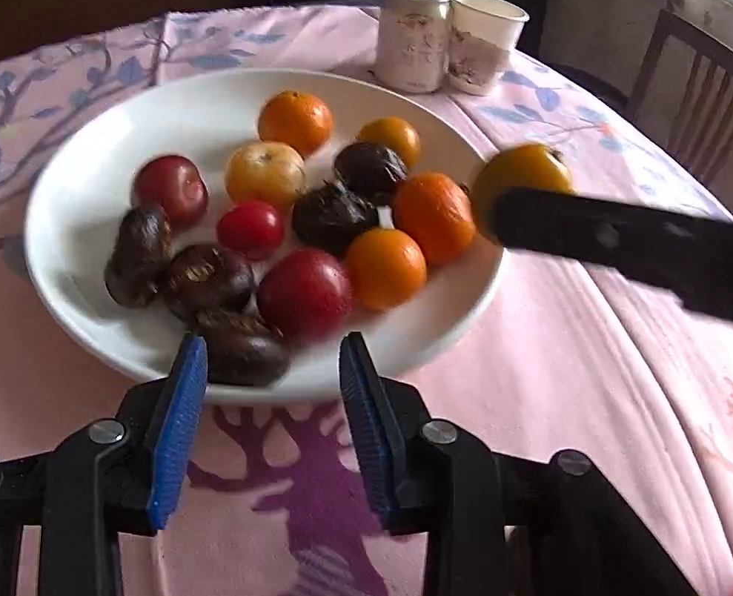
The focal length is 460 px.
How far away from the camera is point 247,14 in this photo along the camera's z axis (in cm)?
44.9

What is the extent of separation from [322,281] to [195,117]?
182 mm

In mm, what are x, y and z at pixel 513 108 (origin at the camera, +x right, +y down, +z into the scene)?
(140, -163, 374)

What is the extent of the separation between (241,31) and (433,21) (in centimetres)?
21.5

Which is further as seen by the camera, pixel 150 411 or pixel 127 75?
pixel 127 75

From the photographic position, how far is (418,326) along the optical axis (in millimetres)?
203

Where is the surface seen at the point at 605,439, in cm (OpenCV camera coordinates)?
(11.9, 7.1, 19.4)

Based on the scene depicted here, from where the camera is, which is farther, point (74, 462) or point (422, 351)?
point (422, 351)

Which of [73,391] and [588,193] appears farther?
[588,193]

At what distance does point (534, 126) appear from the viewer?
1.173 feet

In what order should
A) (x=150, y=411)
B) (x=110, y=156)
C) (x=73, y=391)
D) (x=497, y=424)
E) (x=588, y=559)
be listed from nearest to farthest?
(x=588, y=559), (x=150, y=411), (x=73, y=391), (x=497, y=424), (x=110, y=156)

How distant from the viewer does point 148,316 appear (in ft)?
0.608

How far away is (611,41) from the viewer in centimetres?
116.6

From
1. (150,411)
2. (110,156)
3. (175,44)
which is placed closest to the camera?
(150,411)

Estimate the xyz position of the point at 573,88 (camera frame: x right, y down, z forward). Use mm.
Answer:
(233, -209, 417)

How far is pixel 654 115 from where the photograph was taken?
0.713 meters

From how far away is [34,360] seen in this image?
0.548ft

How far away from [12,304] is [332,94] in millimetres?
249

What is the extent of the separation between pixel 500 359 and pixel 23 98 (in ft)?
1.404

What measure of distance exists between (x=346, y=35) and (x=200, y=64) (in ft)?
0.566

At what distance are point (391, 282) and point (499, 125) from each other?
0.232 metres

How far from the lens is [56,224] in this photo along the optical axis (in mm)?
191

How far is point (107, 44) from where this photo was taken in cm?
36.1
